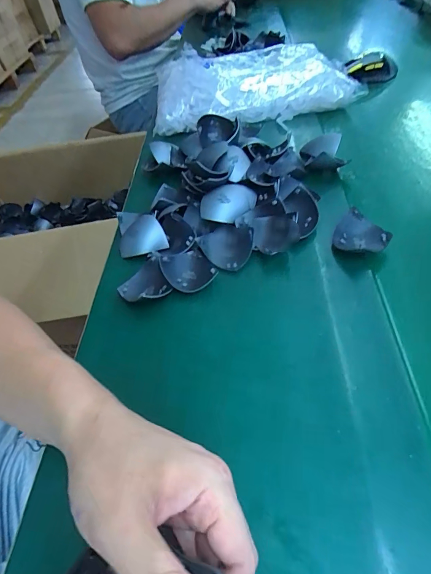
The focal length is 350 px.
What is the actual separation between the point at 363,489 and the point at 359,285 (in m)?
0.190

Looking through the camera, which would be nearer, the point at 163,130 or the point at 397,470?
the point at 397,470

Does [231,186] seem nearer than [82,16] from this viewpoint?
Yes

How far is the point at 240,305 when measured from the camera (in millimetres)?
361

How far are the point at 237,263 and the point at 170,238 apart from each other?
0.097 meters

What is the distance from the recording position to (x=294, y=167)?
44.7 cm

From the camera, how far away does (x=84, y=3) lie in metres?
0.963

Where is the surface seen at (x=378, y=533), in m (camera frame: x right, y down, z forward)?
(0.104, 0.157, 0.223)

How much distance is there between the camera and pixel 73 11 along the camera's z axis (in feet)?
3.417

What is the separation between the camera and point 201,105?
1.973ft

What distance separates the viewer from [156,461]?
0.614 ft

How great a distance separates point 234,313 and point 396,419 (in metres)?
0.165

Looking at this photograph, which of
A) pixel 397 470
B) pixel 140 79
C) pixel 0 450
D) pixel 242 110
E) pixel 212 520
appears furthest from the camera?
pixel 140 79

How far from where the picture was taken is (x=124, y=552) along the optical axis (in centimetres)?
15.7

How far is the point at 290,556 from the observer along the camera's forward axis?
0.222 metres

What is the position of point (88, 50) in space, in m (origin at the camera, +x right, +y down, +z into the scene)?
(-0.397, -0.738, 1.095)

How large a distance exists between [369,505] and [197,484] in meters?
0.129

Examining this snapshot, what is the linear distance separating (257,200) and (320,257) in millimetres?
129

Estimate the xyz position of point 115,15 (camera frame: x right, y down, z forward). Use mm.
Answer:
(-257, -700, 903)

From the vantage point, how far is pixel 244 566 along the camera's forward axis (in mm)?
180

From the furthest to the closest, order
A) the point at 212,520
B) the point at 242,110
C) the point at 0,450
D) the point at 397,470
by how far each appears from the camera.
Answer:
the point at 242,110 > the point at 0,450 > the point at 397,470 > the point at 212,520

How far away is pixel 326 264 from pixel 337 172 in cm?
17.9

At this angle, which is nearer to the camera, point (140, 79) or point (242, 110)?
point (242, 110)
